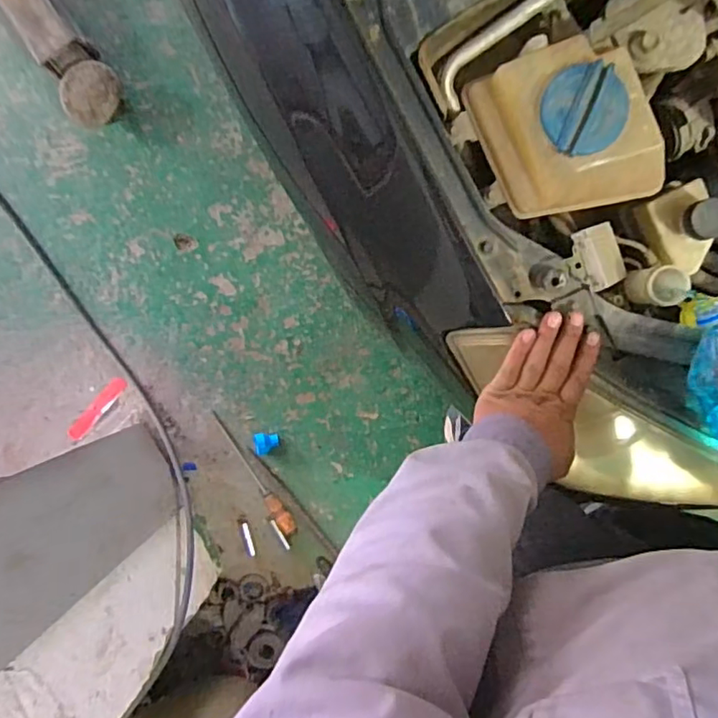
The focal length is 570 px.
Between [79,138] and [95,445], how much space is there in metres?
0.71

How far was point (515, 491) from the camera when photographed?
1.417 ft

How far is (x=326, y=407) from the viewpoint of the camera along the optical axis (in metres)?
1.33

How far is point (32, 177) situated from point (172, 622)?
104.9cm

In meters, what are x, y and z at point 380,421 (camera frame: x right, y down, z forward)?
(0.050, 0.145, 1.312)

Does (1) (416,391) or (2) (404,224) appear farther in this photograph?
(1) (416,391)

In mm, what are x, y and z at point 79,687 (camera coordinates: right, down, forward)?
(-391, 459, 792)

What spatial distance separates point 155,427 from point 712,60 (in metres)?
1.21

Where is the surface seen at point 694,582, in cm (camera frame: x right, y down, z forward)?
(21.0, 14.0, 35.3)

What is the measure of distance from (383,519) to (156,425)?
3.432 ft

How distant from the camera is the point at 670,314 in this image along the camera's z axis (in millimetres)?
613

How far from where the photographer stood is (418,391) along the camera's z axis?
131.3cm

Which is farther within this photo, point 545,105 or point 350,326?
point 350,326

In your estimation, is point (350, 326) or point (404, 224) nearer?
point (404, 224)

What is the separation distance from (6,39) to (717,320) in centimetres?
155.3

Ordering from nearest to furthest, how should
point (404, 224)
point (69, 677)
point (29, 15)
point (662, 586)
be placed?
point (662, 586)
point (404, 224)
point (69, 677)
point (29, 15)

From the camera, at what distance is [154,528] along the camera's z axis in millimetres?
1146

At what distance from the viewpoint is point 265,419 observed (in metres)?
1.34

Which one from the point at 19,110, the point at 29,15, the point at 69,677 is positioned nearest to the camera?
the point at 69,677

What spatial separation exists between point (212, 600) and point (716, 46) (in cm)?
137.0

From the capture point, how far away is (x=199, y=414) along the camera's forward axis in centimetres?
133.8

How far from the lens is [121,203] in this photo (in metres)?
1.32

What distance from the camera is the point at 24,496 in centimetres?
92.9
